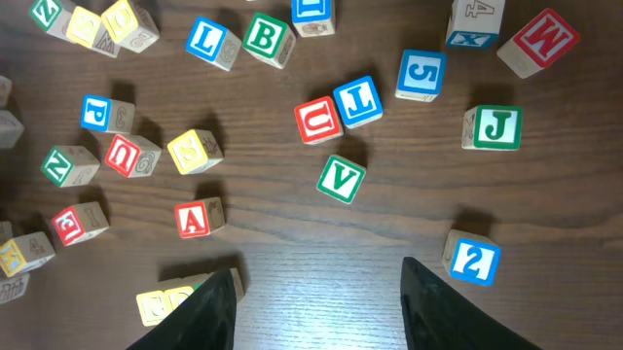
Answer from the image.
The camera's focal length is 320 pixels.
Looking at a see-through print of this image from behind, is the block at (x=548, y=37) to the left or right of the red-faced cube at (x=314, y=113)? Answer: left
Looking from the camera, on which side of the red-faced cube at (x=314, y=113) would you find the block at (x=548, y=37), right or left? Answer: right
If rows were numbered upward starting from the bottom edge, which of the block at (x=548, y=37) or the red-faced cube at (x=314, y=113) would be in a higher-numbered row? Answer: the block
